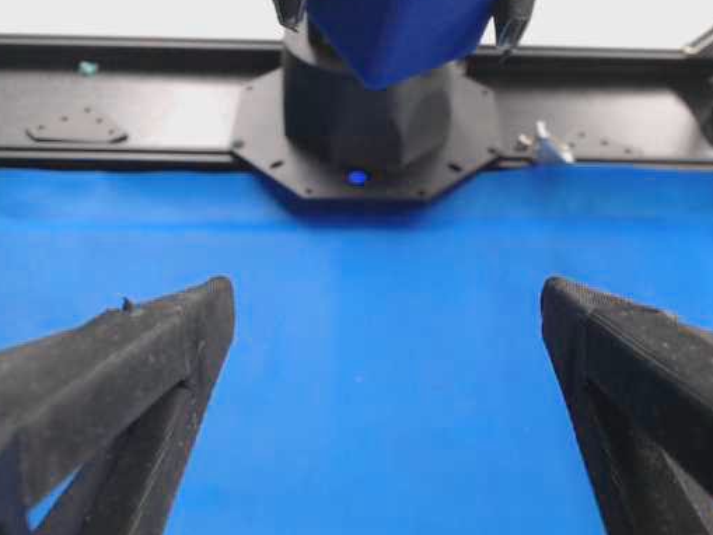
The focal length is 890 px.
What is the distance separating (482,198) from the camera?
2.055ft

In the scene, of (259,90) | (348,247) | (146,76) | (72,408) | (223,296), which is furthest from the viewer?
(146,76)

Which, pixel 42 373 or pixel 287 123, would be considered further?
pixel 287 123

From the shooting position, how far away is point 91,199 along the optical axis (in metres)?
0.626

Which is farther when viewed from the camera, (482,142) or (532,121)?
(532,121)

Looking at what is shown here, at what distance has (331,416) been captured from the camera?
49.3 centimetres

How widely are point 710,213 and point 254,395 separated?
0.350 meters

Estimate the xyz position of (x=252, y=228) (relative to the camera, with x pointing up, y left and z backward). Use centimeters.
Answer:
(2.6, 7.1, -61.0)

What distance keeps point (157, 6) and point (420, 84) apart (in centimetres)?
38.2

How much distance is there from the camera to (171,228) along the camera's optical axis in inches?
23.99

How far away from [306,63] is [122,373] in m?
0.501

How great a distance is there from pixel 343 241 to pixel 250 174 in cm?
9.3

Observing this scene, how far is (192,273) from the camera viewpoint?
57.6cm

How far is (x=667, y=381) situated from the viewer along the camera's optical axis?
106 millimetres

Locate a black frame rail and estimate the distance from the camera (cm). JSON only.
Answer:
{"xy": [105, 102], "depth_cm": 73.2}

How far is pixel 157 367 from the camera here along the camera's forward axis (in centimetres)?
12.9

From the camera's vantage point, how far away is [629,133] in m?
0.705

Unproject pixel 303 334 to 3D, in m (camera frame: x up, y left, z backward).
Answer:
(-0.040, 0.032, -0.539)
